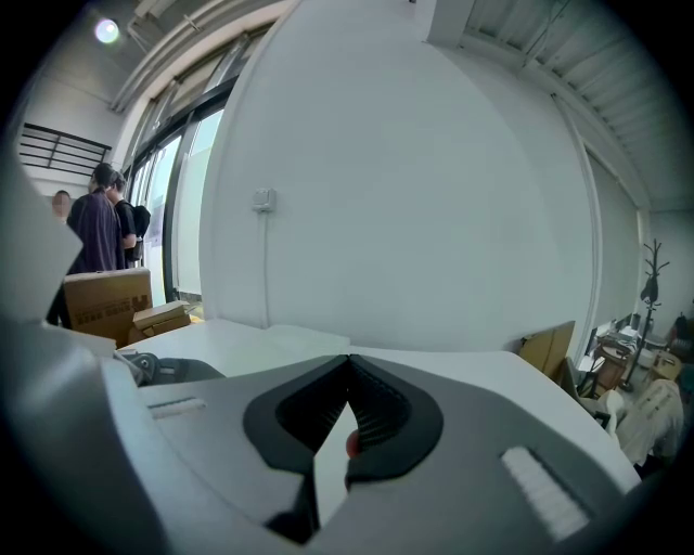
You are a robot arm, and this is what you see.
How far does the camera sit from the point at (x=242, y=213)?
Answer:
58.3 cm
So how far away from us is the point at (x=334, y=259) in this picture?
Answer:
55.3 cm
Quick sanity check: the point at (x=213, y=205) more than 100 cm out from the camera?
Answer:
no
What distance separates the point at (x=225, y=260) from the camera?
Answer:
60.9 cm
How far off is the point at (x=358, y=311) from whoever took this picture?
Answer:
55.2 cm
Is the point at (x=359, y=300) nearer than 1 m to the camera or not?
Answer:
yes
